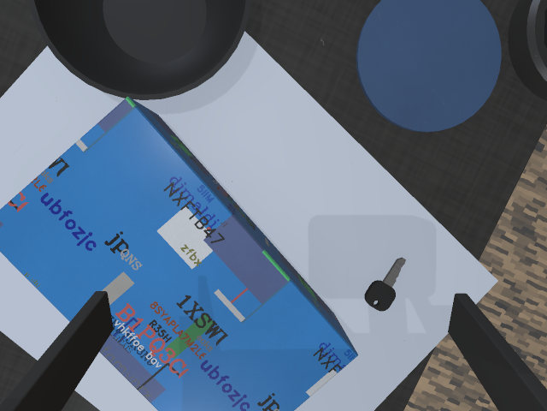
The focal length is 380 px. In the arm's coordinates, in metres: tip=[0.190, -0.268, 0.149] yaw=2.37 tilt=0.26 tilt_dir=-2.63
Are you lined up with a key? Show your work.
Key: pixel (384, 288)
Spot straight below the gripper: (262, 226)
Error right in the image ≈ 0.084 m
Error up in the image ≈ -0.043 m
Image right, in the arm's axes = (cos(yaw), sin(yaw)) = (cos(2.37), sin(2.37)) = (-0.717, 0.697)
Image up, in the arm's axes = (-sin(yaw), cos(yaw)) = (-0.697, -0.717)
Move = error right × image right + error up × image up = 0.084 × (-0.717, 0.697) + (-0.043) × (-0.697, -0.717) = (-0.030, 0.089) m
Target = tip + move = (0.190, -0.268) + (-0.030, 0.089) = (0.160, -0.179) m
Length of the move = √((-0.030)² + 0.089²) = 0.094 m
Lined up (within 0.02 m)? 0.094 ≥ 0.02, so no
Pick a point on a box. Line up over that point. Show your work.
Box: pixel (172, 272)
Spot straight below the gripper: (262, 226)
Error right in the image ≈ -0.048 m
Error up in the image ≈ -0.014 m
Image right, in the arm's axes = (cos(yaw), sin(yaw)) = (cos(2.37), sin(2.37)) = (-0.717, 0.697)
Image up, in the arm's axes = (-sin(yaw), cos(yaw)) = (-0.697, -0.717)
Move = error right × image right + error up × image up = -0.048 × (-0.717, 0.697) + (-0.014) × (-0.697, -0.717) = (0.044, -0.023) m
Target = tip + move = (0.190, -0.268) + (0.044, -0.023) = (0.234, -0.291) m
Length of the move = √(0.044² + (-0.023)²) = 0.050 m
Lined up before moving (within 0.02 m)? 0.050 ≥ 0.02, so no
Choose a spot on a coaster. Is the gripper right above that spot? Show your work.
Coaster: pixel (428, 61)
Spot straight below the gripper: (262, 226)
Error right in the image ≈ 0.109 m
Error up in the image ≈ 0.109 m
Image right, in the arm's axes = (cos(yaw), sin(yaw)) = (cos(2.37), sin(2.37)) = (-0.717, 0.697)
Image up, in the arm's axes = (-sin(yaw), cos(yaw)) = (-0.697, -0.717)
Move = error right × image right + error up × image up = 0.109 × (-0.717, 0.697) + 0.109 × (-0.697, -0.717) = (-0.154, -0.002) m
Target = tip + move = (0.190, -0.268) + (-0.154, -0.002) = (0.036, -0.270) m
Length of the move = √((-0.154)² + (-0.002)²) = 0.154 m
Lined up (within 0.02 m)? 0.154 ≥ 0.02, so no
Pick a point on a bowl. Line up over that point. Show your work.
Bowl: pixel (142, 42)
Spot straight below the gripper: (262, 226)
Error right in the image ≈ -0.075 m
Error up in the image ≈ 0.117 m
Image right, in the arm's axes = (cos(yaw), sin(yaw)) = (cos(2.37), sin(2.37)) = (-0.717, 0.697)
Image up, in the arm's axes = (-sin(yaw), cos(yaw)) = (-0.697, -0.717)
Move = error right × image right + error up × image up = -0.075 × (-0.717, 0.697) + 0.117 × (-0.697, -0.717) = (-0.028, -0.136) m
Target = tip + move = (0.190, -0.268) + (-0.028, -0.136) = (0.162, -0.404) m
Length of the move = √((-0.028)² + (-0.136)²) = 0.139 m
Lined up before moving (within 0.02 m)? 0.139 ≥ 0.02, so no
